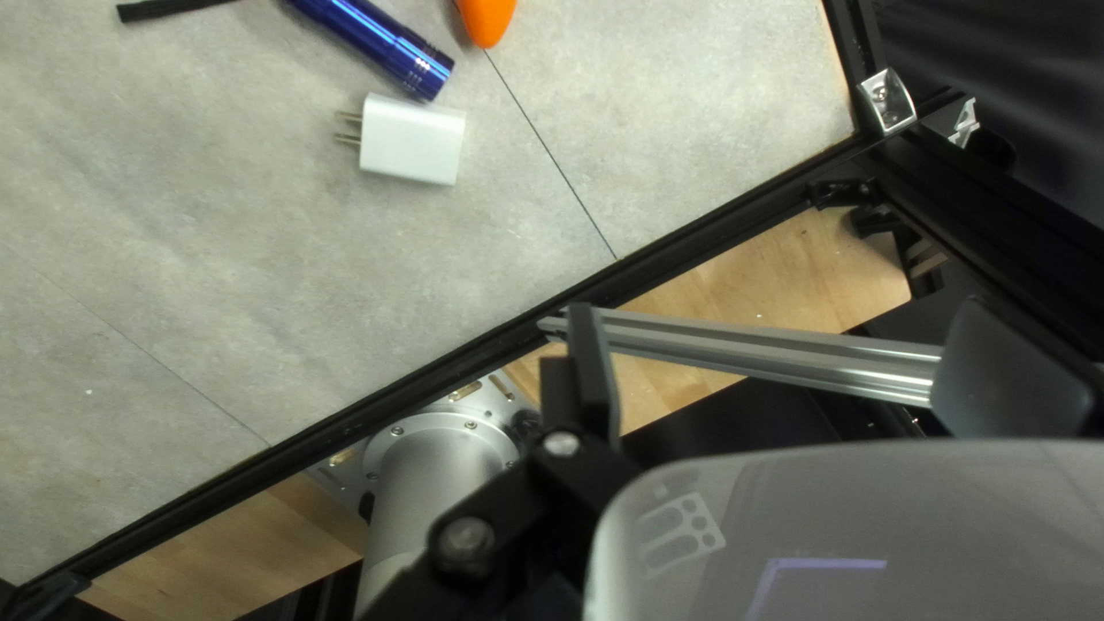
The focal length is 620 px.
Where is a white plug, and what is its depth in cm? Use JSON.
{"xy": [408, 141], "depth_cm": 32.5}
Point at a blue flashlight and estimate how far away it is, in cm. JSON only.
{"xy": [420, 65], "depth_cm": 30.9}
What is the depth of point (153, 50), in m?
0.314
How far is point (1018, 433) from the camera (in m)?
0.127
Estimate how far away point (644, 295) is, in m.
0.421
